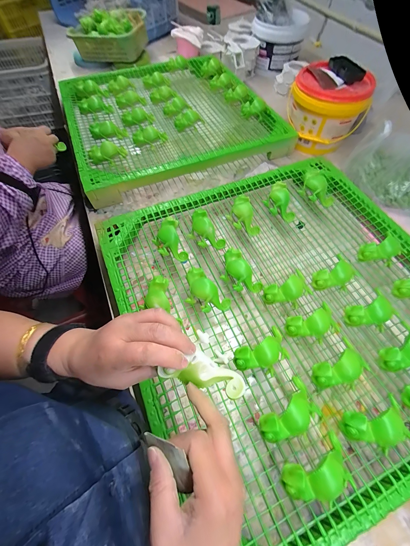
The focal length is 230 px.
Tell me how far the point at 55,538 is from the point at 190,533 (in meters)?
0.09

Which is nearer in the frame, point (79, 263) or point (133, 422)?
point (133, 422)

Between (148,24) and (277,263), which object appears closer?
(277,263)

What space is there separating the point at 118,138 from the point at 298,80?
51.9cm

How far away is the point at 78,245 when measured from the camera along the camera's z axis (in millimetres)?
732

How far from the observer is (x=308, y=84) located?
0.62 m

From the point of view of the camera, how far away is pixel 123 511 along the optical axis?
194mm

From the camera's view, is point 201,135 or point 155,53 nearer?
point 201,135

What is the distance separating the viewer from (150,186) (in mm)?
634

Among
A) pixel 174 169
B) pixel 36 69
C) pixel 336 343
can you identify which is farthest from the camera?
pixel 36 69

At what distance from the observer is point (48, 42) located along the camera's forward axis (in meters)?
1.02

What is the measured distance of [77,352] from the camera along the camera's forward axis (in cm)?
24.4

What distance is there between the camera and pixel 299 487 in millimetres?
278

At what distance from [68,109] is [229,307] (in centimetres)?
77.8

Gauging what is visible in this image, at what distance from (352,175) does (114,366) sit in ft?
2.36

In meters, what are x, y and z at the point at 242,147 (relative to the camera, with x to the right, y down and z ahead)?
(0.102, -0.342, 0.634)

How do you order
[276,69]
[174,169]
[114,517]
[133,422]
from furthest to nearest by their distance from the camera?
[276,69]
[174,169]
[133,422]
[114,517]

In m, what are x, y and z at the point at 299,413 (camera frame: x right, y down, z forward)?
(0.128, 0.191, 0.315)

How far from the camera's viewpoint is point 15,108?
116.5 cm

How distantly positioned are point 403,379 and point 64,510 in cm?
46.3

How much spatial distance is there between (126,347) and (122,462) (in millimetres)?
115

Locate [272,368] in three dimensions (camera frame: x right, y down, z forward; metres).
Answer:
(0.106, 0.151, 0.368)

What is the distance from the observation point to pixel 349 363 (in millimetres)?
343
